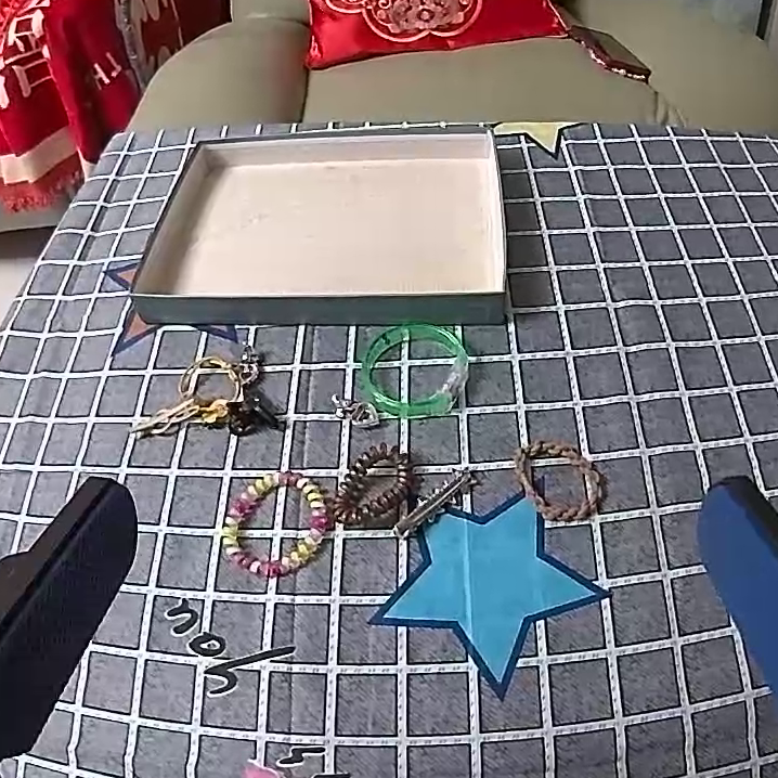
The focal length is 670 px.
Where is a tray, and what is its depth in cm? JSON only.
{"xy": [309, 227], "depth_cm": 57.3}
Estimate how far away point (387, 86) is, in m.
0.923
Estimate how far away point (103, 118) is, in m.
1.015
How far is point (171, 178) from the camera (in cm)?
64.9
